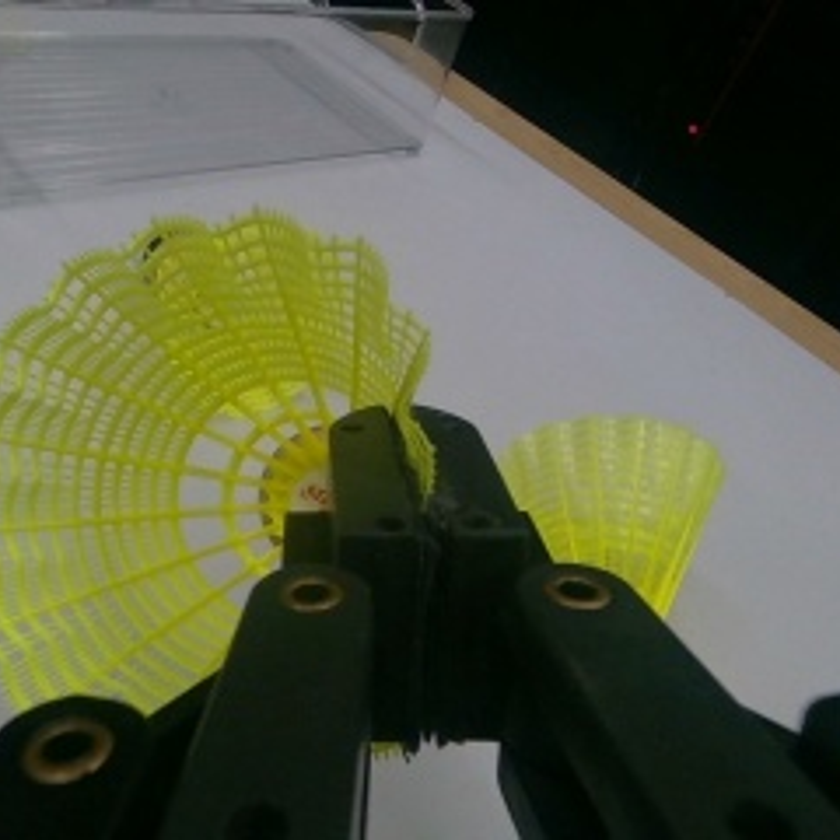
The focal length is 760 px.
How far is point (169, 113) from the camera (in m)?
0.335
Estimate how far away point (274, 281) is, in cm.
13.7
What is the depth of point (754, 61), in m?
1.644
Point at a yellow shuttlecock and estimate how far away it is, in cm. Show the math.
Pixel: (614, 477)
Edges: (521, 438), (699, 536)
Apparent size = sqrt((699 - 521)**2 + (536 - 438)**2) = 203 px
Real size ~ 5.4 cm
Distance from the camera = focal length * real size / apparent size = 760 * 5.4 / 203 = 20.2 cm
